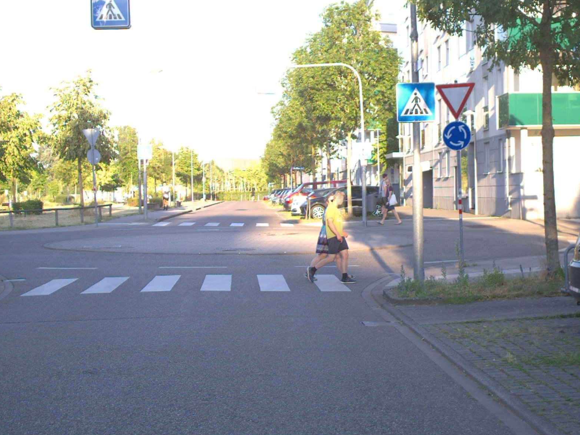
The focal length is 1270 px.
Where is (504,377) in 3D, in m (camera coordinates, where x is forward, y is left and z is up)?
(10.85, -1.82, -1.35)

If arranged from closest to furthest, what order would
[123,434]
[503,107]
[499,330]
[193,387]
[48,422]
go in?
[123,434] < [48,422] < [193,387] < [499,330] < [503,107]

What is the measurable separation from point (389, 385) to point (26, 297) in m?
11.7

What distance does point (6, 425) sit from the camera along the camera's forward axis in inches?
345

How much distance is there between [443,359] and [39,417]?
4747mm

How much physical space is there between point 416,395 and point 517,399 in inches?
30.4

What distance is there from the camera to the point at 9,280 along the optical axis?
25.3 metres

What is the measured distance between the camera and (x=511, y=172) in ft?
170

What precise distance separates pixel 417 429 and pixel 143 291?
42.6 feet

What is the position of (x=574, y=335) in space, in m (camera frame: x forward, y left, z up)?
(13.51, -3.01, -1.24)

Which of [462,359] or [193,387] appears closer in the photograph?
[193,387]

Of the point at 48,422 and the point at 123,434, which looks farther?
the point at 48,422

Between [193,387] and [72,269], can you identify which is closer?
[193,387]

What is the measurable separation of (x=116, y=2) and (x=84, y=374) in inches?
641

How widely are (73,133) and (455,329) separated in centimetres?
4397

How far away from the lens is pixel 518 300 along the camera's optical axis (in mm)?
17518

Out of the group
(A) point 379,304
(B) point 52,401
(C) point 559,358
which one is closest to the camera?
(B) point 52,401

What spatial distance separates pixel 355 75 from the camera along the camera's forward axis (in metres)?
55.4

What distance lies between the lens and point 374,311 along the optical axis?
17.7 m

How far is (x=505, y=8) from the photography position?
17580 mm

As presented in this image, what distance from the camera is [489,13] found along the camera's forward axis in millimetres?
17705

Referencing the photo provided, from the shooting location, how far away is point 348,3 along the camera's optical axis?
53.5m

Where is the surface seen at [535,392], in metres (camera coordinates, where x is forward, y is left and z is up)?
(9.99, -1.92, -1.36)
